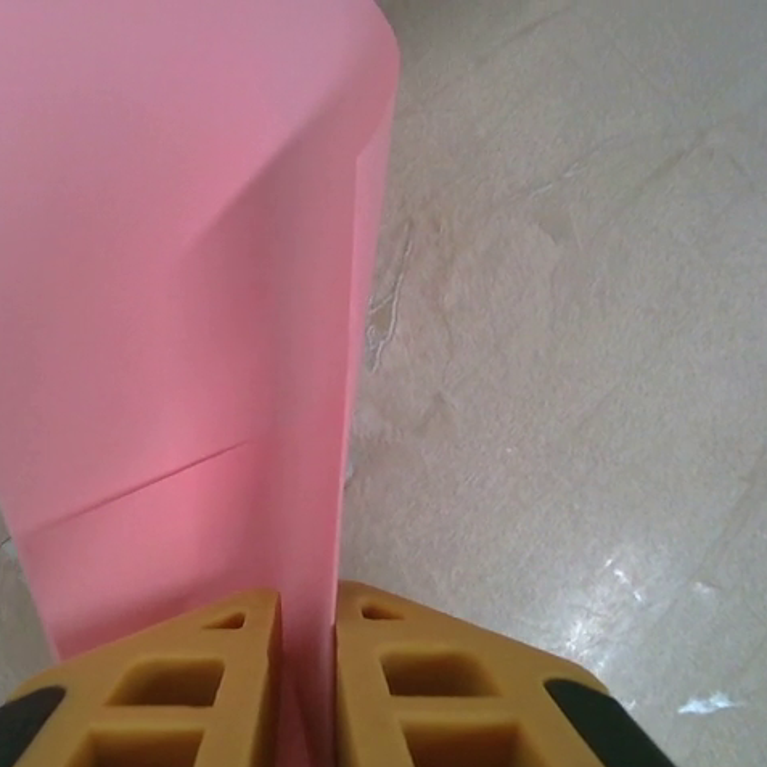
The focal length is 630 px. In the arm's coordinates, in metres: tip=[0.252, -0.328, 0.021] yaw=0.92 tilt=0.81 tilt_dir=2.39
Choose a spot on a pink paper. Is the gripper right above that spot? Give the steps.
Pink paper: at (134, 185)
Spot straight below the gripper: (299, 610)
Offset right in the picture ~ -0.032 m
Offset up in the picture ~ 0.073 m
Picture right, in the arm's axes = (cos(yaw), sin(yaw)) = (cos(0.92), sin(0.92)) = (0.606, 0.796)
Picture up, in the arm's axes = (-sin(yaw), cos(yaw)) = (-0.796, 0.606)
Move = offset right * picture right + offset up * picture up = -0.032 * (0.606, 0.796) + 0.073 * (-0.796, 0.606) = (-0.077, 0.019) m
New position = tip + move = (0.252, -0.328) + (-0.077, 0.019) = (0.175, -0.309) m
Distance to move = sqrt((-0.077)**2 + 0.019**2) = 0.079 m
Lined up (within 0.02 m)? 0.079 >= 0.02, so no
